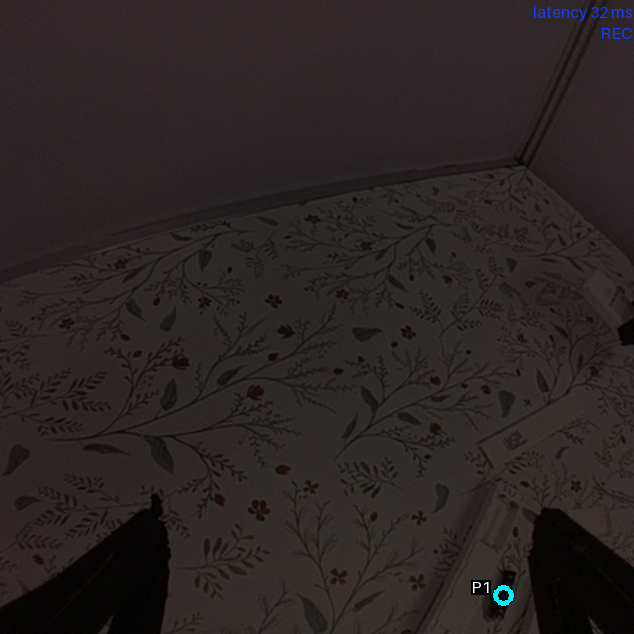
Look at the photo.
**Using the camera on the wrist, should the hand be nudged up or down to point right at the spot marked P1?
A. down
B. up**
A.

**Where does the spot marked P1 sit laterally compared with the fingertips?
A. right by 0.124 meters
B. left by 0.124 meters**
A.

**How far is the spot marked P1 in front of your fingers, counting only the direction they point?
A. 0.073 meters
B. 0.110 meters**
B.

